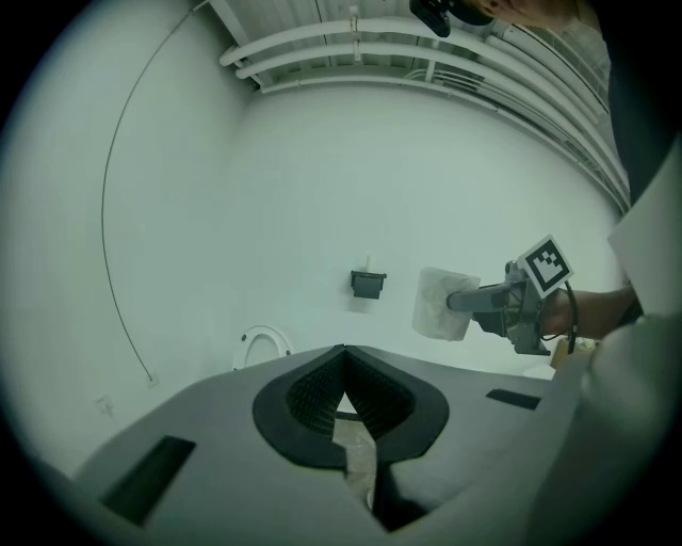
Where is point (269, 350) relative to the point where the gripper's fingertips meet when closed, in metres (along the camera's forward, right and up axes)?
(0.557, -0.346, -0.314)

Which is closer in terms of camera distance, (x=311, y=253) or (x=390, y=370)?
(x=390, y=370)

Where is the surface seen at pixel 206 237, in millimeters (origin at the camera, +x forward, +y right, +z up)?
(940, -971, 245)

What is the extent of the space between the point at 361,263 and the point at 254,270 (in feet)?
2.224

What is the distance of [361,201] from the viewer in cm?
87.6

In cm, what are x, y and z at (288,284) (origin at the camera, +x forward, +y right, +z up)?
(93.6, -32.2, -7.7)

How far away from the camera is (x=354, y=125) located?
860 mm

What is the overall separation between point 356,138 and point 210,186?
105.5cm

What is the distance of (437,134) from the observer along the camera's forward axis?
803 mm

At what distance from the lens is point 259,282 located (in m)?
0.956

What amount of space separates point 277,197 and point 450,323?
106.6cm

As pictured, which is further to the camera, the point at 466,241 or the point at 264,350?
the point at 466,241

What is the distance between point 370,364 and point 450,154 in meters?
1.302

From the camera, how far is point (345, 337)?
35.96 inches

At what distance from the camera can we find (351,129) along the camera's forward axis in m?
0.863

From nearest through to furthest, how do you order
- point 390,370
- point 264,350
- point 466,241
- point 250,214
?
1. point 390,370
2. point 264,350
3. point 466,241
4. point 250,214

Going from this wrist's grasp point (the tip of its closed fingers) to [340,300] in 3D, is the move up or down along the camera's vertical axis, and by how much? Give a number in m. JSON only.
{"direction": "down", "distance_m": 0.112}

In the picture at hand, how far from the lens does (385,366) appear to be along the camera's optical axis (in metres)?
0.074

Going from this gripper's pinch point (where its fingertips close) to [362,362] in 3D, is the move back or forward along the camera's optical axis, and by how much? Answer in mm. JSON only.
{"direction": "back", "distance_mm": 29}

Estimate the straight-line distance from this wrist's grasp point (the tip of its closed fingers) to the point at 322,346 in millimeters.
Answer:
923

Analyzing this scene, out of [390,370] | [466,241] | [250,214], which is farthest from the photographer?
[250,214]

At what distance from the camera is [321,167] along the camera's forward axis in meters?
0.893

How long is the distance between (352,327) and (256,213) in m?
0.940

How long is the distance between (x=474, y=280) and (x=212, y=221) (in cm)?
143.0

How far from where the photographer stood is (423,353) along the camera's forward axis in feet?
2.843

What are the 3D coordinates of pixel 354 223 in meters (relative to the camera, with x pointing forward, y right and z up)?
(0.885, 0.070, 0.271)
